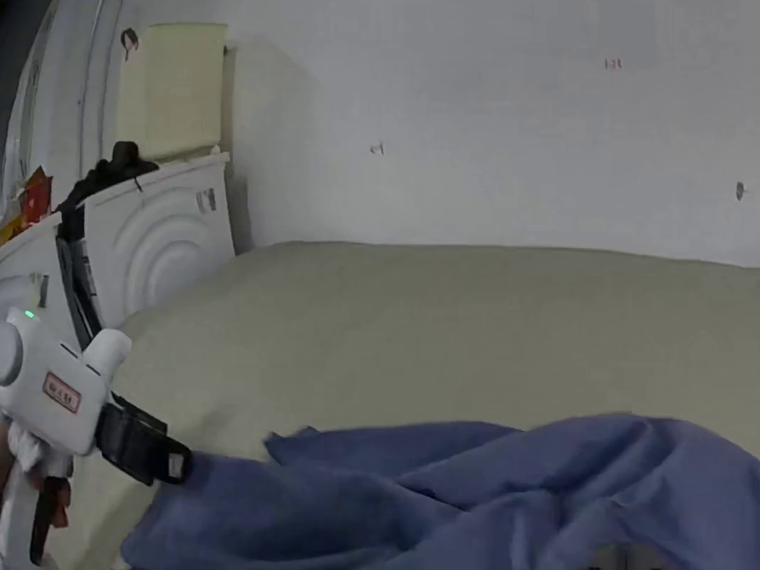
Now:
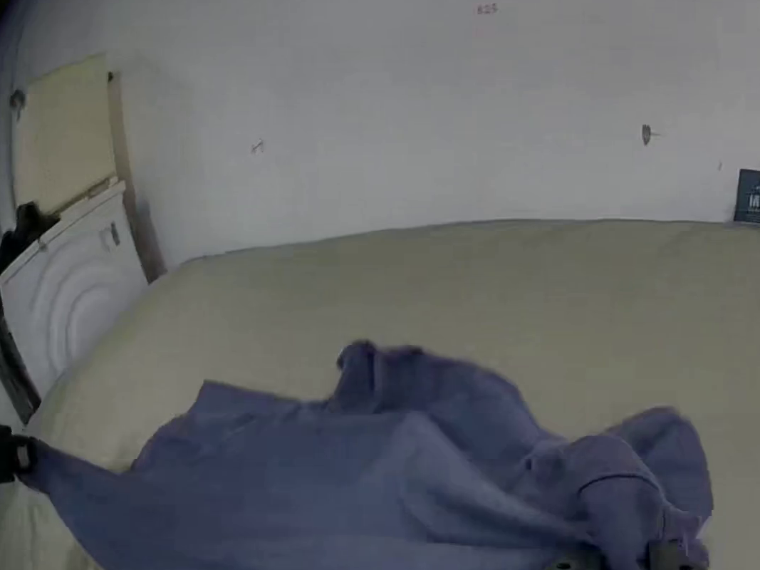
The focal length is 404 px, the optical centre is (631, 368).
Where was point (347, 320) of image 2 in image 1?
[488, 306]
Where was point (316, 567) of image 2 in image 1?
[545, 455]
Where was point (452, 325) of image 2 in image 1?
[594, 322]
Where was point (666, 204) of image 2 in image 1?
[749, 254]
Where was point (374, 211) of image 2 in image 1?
[482, 228]
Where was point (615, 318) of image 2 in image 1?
[731, 332]
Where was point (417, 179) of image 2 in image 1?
[528, 205]
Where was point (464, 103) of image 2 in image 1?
[580, 143]
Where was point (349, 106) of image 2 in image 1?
[471, 128]
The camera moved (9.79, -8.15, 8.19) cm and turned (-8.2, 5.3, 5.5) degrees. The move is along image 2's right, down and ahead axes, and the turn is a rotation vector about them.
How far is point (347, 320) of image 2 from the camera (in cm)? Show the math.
Same point in image 1: (488, 306)
Lens distortion: too large to triangulate
Estimated depth ≈ 44.1 cm
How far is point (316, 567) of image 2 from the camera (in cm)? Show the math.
Same point in image 1: (545, 455)
Lens distortion: too large to triangulate
Estimated depth ≈ 15.6 cm
